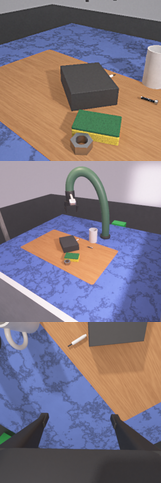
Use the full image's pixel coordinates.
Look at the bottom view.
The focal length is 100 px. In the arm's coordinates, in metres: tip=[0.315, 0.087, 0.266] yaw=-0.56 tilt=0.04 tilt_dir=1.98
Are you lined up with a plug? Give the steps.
Plug: at (78, 340)
Where the gripper would land: (83, 372)
Gap right in the picture ≈ -0.016 m
Gap up in the picture ≈ 0.086 m
Picture right, in the arm's axes = (cos(yaw), sin(yaw)) = (cos(-0.56), sin(-0.56)) = (0.847, -0.531)
Picture up, in the arm's axes = (-sin(yaw), cos(yaw)) = (0.531, 0.847)
Move = gap right × picture right + gap up × picture up = -0.016 × (0.847, -0.531) + 0.086 × (0.531, 0.847) = (0.032, 0.081) m
Target = tip + move = (0.315, 0.087) + (0.032, 0.081) = (0.347, 0.168) m
Length of the move = √(0.032² + 0.081²) = 0.087 m
Lined up (within 0.02 m)? 0.087 ≥ 0.02, so no
